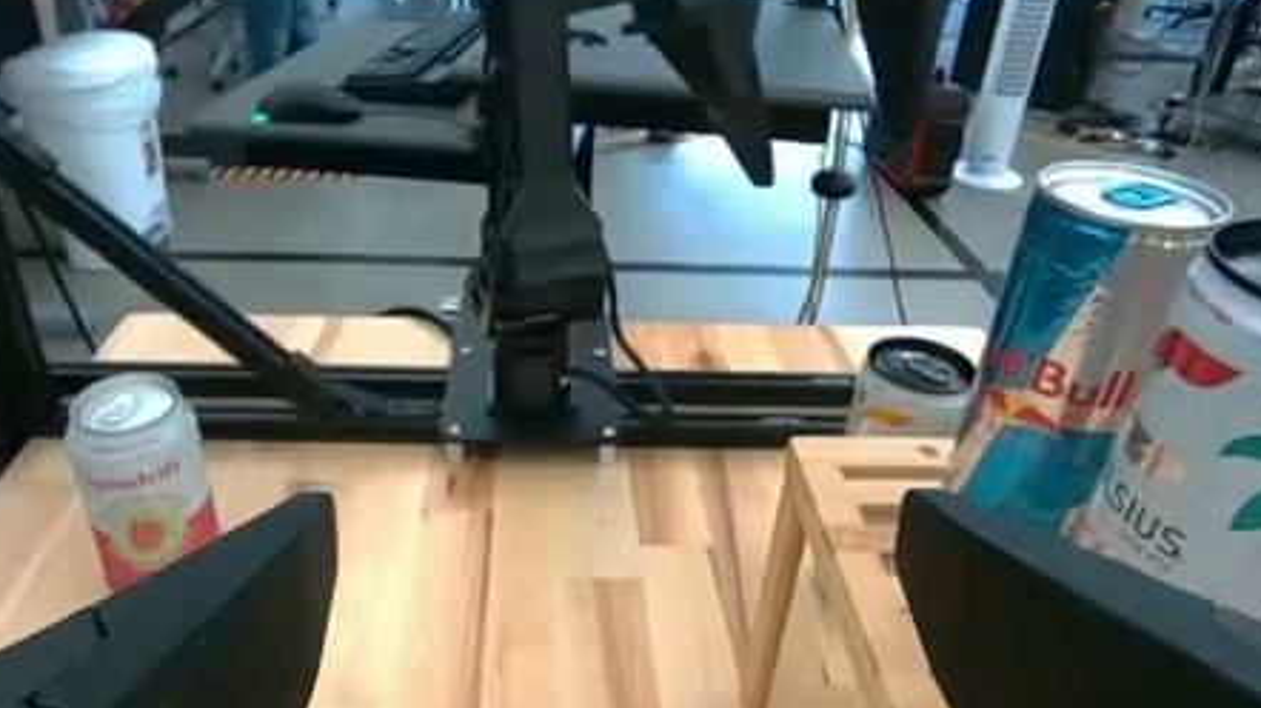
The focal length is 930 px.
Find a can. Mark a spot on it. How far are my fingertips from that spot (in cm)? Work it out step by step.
Where the fingertips would meet: at (630, 524), depth: about 10.9 cm
Can: at (132, 429), depth: about 47.1 cm
Forward = object depth - fingertip depth = 47.1 - 10.9 = 36.2 cm
Right of the fingertips: about -21.9 cm
Down from the fingertips: about 1.4 cm
Straight-line distance = sqrt(forward^2 + right^2 + down^2) = sqrt(36.2^2 + (-21.9)^2 + 1.4^2) = 42.3 cm
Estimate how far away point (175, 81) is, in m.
3.869
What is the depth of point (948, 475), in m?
0.343
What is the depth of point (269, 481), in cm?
62.9
